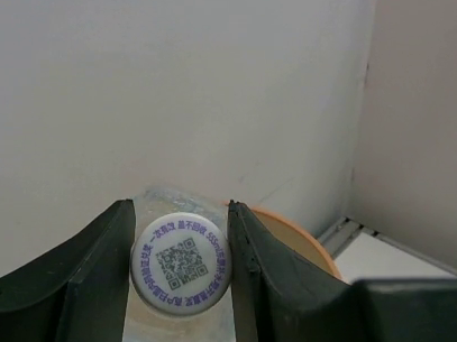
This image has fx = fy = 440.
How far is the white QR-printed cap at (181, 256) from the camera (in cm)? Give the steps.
Real size ~ 2.8 cm
Edge pixels: (181, 212), (181, 315)
Apparent size = 315 - 212 = 103 px
Distance = focal length * real size / apparent size = 440 * 2.8 / 103 = 12.0 cm
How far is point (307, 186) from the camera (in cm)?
75.1
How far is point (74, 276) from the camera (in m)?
0.083
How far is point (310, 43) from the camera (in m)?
0.614
